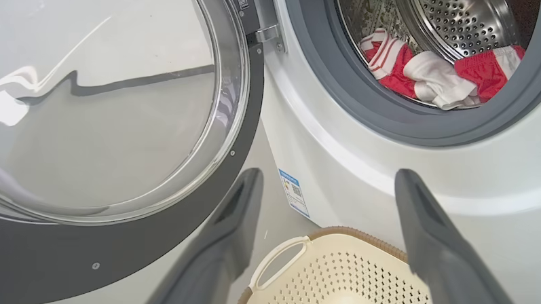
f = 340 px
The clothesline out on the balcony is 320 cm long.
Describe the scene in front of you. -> A white front-loading washing machine stands with its round door swung open, and some red and white fabric lies inside its metal drum. A cream-coloured basket sits below the opening, between your two dark gripper fingers.
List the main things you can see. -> Washing machine, open door, red and white fabric, basket, gripper fingers
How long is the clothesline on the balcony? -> 320 cm
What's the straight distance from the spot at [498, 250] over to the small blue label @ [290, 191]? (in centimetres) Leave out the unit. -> 42.5
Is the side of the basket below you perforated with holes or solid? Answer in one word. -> Perforated
